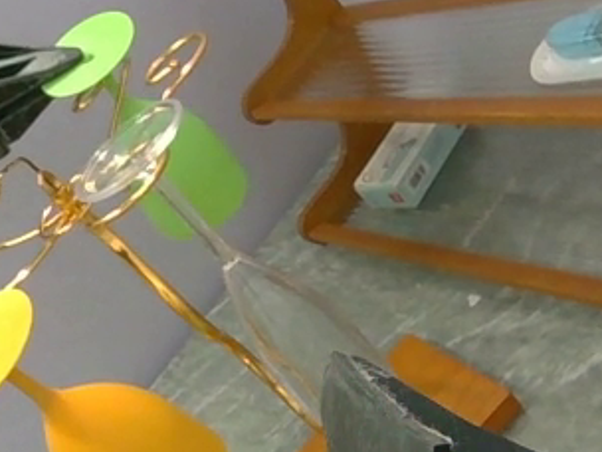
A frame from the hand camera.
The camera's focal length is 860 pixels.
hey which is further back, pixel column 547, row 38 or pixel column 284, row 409 pixel column 284, row 409
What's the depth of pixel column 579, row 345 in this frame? 63.7 cm
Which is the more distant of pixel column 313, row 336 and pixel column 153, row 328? pixel column 153, row 328
